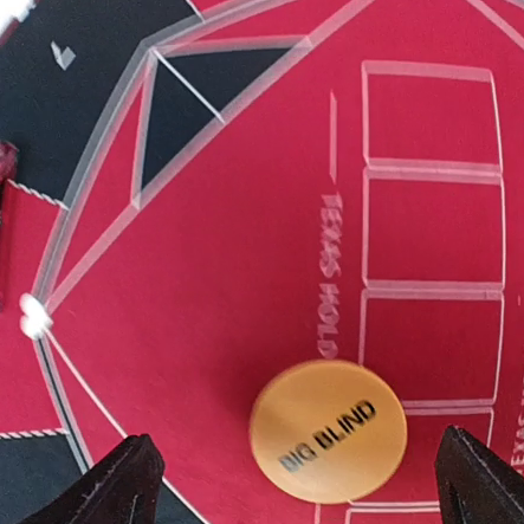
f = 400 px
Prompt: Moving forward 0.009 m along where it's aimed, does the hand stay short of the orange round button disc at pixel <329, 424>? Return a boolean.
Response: true

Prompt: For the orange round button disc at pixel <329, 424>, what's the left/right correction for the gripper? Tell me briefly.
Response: Probably 0.010 m to the right.

